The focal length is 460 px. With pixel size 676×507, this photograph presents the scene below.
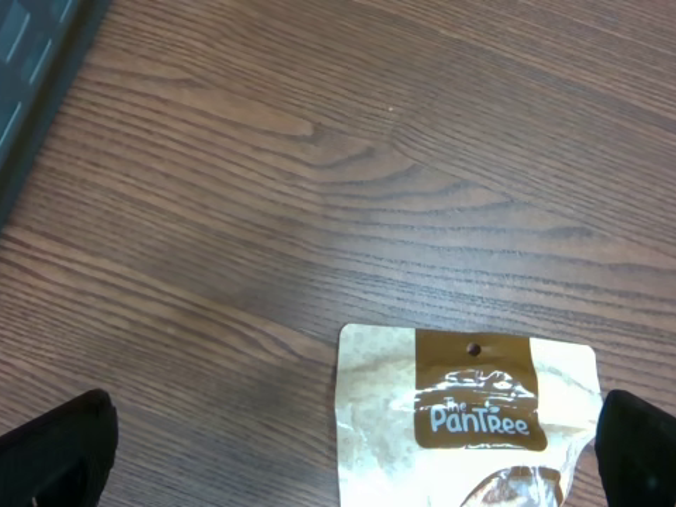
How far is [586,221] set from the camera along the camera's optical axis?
283 mm

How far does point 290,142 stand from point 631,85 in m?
0.228

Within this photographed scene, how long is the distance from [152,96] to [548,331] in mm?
282

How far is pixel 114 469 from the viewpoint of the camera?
256 mm

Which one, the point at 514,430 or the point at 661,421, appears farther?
the point at 514,430

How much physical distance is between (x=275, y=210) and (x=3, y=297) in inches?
6.44

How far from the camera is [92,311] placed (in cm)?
26.6

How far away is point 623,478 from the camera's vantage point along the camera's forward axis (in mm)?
78

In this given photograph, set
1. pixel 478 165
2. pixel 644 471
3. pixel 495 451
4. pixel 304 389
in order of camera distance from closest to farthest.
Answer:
pixel 644 471 < pixel 495 451 < pixel 304 389 < pixel 478 165

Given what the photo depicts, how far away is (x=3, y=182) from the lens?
0.810 feet

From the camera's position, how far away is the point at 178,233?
0.273 m

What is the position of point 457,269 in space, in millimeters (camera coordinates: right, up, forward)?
(72, -10, 277)

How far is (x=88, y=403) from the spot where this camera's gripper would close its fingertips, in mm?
50

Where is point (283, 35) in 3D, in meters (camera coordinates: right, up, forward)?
(-0.034, 0.139, 0.291)

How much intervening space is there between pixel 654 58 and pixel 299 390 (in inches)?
12.46

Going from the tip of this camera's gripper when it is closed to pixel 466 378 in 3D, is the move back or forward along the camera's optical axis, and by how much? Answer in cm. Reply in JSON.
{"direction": "forward", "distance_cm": 15.6}

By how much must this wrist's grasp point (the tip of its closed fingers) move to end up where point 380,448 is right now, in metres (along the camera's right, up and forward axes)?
(0.022, -0.070, 0.148)

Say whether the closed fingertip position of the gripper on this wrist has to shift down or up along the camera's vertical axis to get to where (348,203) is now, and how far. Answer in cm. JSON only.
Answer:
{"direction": "up", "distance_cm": 6.4}

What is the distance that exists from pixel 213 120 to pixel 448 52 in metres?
0.156

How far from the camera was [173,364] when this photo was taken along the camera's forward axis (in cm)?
26.4

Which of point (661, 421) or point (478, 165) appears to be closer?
point (661, 421)

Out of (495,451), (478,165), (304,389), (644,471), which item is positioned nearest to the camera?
(644,471)

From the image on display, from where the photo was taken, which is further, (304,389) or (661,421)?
(304,389)

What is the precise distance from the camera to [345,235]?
0.277 meters

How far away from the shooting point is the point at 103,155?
0.910 feet

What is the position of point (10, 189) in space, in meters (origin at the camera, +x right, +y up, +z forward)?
(-0.183, 0.036, 0.258)

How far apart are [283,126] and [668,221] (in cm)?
25.2
